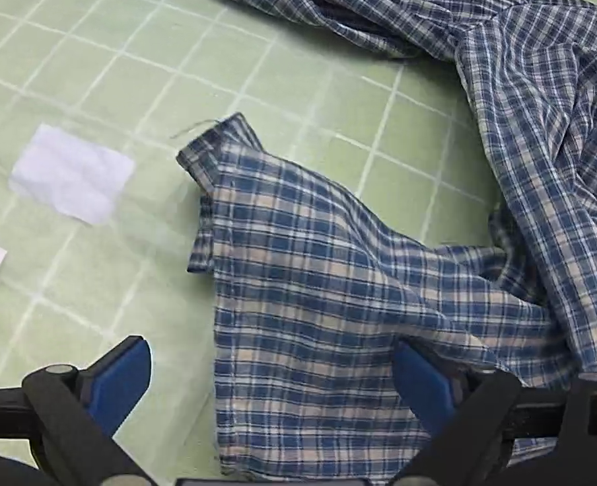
Measured from the camera, the closer of the spot at pixel (456, 437) and the spot at pixel (183, 141) is the spot at pixel (456, 437).
Of the pair the spot at pixel (476, 444) and the spot at pixel (65, 241), the one farther out is the spot at pixel (65, 241).
The photo places the spot at pixel (142, 433) at a depth of 17.8 centimeters.
Measured in 3D, the distance from the spot at pixel (222, 373) to the spot at pixel (456, 437) is 10.0 centimeters.
The z-distance from the camera to the spot at pixel (6, 181) is 20.6 centimeters.
